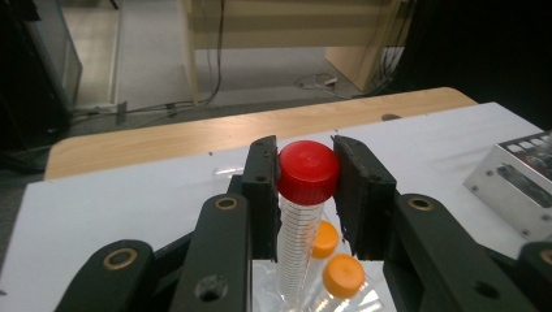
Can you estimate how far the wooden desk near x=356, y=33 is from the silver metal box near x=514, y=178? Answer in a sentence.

The segment joining the silver metal box near x=514, y=178 and the wooden desk near x=356, y=33 has a length of 1.543 metres.

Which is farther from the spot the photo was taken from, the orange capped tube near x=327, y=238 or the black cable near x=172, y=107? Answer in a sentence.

In terms of distance to the camera, between the orange capped tube near x=327, y=238 and the black cable near x=172, y=107 the larger belongs to the black cable.

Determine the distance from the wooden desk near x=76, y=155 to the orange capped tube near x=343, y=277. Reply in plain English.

Straight-line distance, the wooden desk near x=76, y=155 to the orange capped tube near x=343, y=277: 0.379 metres.

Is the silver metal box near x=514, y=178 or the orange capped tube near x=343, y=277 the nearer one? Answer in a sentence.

Of the silver metal box near x=514, y=178 and the orange capped tube near x=343, y=277, the camera is closer to the orange capped tube.

